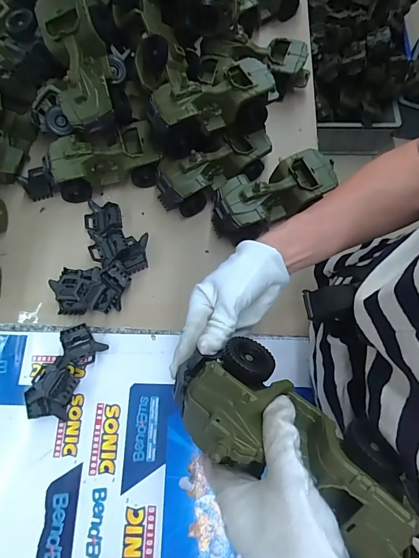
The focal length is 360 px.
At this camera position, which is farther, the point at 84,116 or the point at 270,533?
the point at 84,116

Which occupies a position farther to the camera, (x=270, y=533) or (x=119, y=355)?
(x=119, y=355)

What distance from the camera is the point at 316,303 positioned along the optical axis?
1.119 ft

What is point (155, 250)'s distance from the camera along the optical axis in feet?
1.831

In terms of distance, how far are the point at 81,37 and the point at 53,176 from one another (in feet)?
0.629

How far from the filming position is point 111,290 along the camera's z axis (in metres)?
0.510

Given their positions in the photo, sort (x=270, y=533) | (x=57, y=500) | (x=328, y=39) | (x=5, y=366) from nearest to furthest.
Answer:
(x=270, y=533), (x=57, y=500), (x=5, y=366), (x=328, y=39)

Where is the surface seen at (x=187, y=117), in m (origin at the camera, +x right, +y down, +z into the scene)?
(-0.030, -0.215, 0.478)

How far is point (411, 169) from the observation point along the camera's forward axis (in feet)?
1.108

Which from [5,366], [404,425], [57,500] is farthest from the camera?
[5,366]

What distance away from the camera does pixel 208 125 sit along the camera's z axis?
52.6 cm

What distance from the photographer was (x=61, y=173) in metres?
0.529

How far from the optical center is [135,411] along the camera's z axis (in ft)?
1.587

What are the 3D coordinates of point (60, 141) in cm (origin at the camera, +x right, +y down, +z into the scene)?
(-22.6, -20.8, 54.4)

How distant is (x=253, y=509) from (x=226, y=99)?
19.24 inches

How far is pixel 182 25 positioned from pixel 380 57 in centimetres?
93.9

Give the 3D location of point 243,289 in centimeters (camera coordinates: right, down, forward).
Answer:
(3.1, 0.9, 32.0)

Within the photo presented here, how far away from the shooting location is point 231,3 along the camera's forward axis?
570mm

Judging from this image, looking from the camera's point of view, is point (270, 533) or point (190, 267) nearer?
point (270, 533)

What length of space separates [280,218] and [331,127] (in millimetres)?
928

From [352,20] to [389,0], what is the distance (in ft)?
0.818

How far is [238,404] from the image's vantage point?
0.874 feet

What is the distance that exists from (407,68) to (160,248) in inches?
49.87
